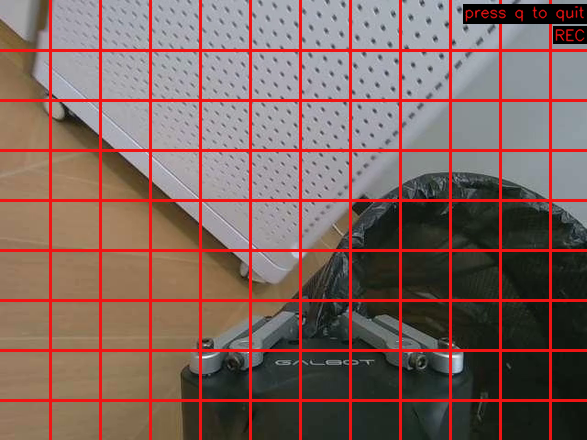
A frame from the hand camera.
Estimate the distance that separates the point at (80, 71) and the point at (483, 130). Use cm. 83.9cm
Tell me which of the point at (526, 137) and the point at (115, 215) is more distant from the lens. The point at (526, 137)
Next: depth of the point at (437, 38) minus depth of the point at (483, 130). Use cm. -47.7cm
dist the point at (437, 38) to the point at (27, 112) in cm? 66.6cm
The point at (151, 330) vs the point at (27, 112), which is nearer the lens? The point at (151, 330)
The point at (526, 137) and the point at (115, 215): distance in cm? 88.0cm
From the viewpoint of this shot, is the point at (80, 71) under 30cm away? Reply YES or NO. NO
